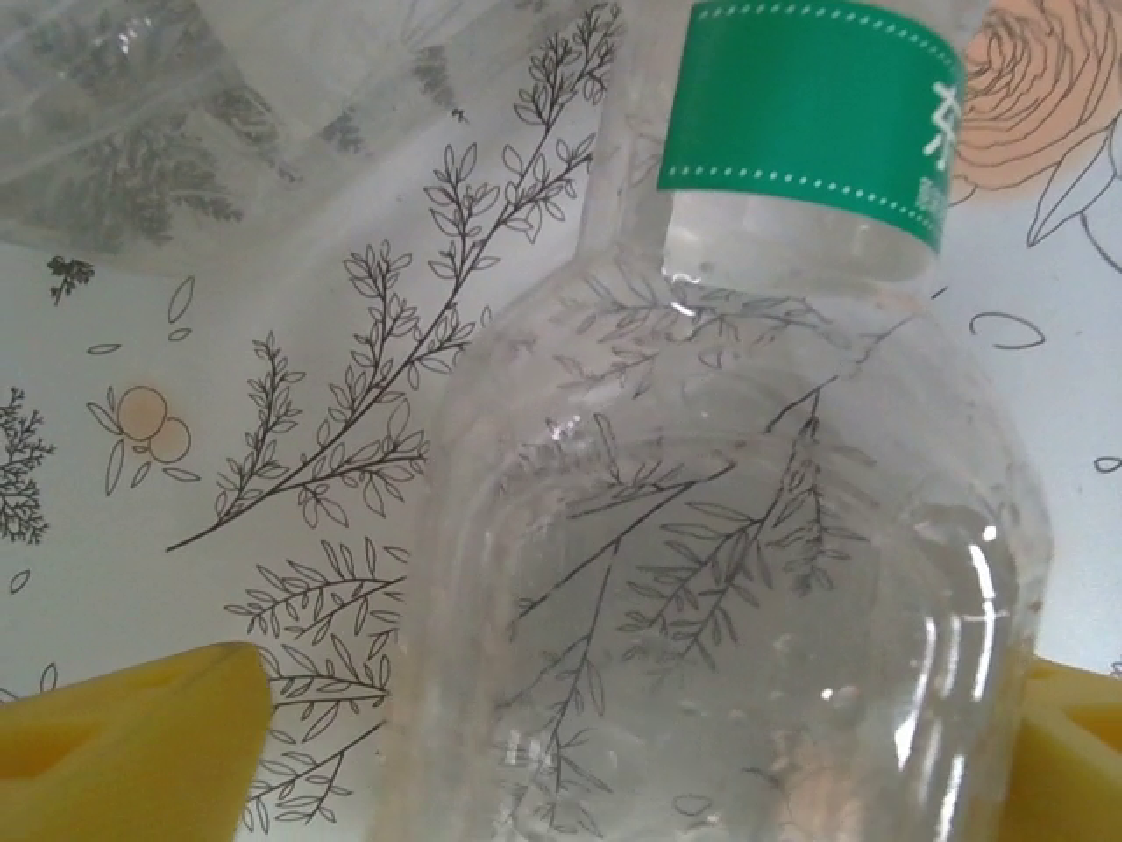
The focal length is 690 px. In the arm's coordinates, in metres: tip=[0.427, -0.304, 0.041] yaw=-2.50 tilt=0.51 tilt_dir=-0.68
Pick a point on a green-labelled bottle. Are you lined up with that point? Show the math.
Green-labelled bottle: at (756, 528)
Going straight down, the gripper lands at: (594, 634)
Offset right in the image ~ 0.025 m
Offset up in the image ~ 0.017 m
Image right, in the arm's axes = (cos(yaw), sin(yaw)) = (cos(-2.50), sin(-2.50)) = (-0.801, -0.598)
Image up, in the arm's axes = (-sin(yaw), cos(yaw)) = (0.598, -0.801)
Move = offset right * image right + offset up * image up = 0.025 * (-0.801, -0.598) + 0.017 * (0.598, -0.801) = (-0.010, -0.029) m
Goal = tip + move = (0.427, -0.304) + (-0.010, -0.029) = (0.417, -0.333) m
Distance to move = sqrt((-0.010)**2 + (-0.029)**2) = 0.031 m
Lined up (within 0.02 m)? 0.031 >= 0.02, so no
